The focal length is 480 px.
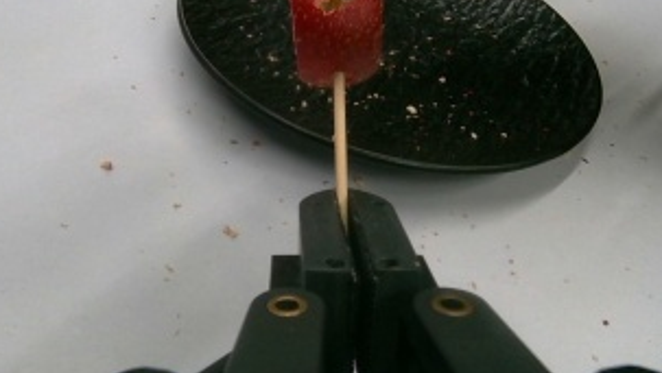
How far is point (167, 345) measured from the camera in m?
0.135

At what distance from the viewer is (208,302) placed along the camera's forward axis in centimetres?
14.7

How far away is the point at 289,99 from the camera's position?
0.193 metres

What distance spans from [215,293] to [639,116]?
246mm

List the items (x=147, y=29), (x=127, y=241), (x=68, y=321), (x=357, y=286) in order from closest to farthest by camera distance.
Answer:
(x=357, y=286), (x=68, y=321), (x=127, y=241), (x=147, y=29)

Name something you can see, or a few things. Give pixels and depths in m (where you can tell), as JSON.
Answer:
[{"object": "skewer", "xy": [337, 138]}, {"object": "black plate", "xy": [488, 62], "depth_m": 0.255}]

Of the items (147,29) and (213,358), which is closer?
(213,358)

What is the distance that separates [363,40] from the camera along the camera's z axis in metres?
0.090

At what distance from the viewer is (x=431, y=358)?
0.065m

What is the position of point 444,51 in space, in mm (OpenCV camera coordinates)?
(59, -71, 256)

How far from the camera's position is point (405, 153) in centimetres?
17.8

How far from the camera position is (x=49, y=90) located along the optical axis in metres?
0.192

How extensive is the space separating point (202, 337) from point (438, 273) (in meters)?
0.085

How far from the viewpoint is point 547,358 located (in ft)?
0.521

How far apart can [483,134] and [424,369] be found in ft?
0.507

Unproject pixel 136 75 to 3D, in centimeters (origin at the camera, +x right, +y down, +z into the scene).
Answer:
(-8.8, -5.0, 20.9)

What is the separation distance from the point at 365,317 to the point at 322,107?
13.0 centimetres

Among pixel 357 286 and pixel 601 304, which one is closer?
pixel 357 286
